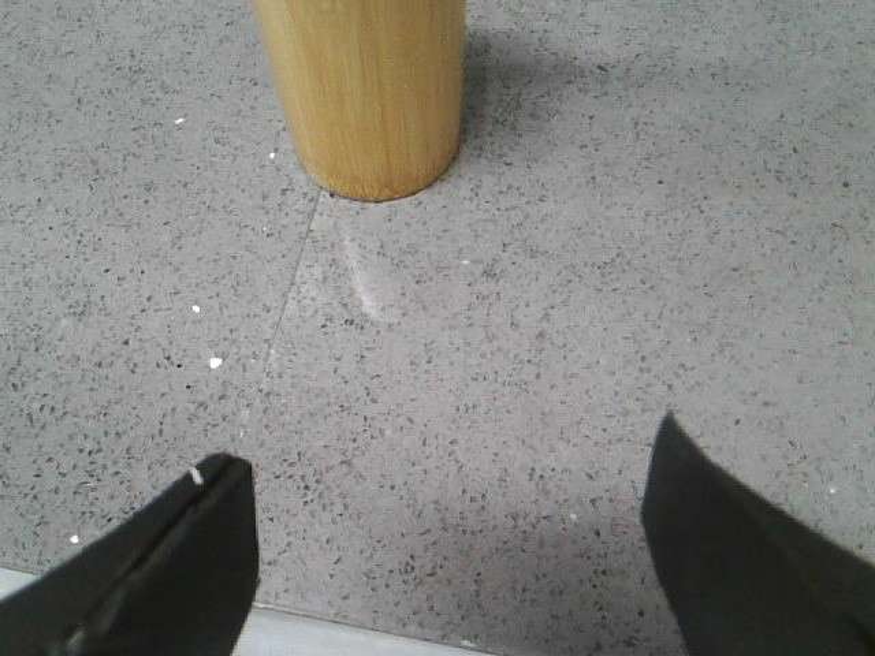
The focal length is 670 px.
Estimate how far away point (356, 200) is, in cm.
31.2
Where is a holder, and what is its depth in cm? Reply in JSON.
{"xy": [367, 89], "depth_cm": 25.1}
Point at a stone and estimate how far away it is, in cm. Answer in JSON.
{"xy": [280, 330], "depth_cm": 28.2}
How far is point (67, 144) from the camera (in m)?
0.330
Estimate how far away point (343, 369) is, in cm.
27.3
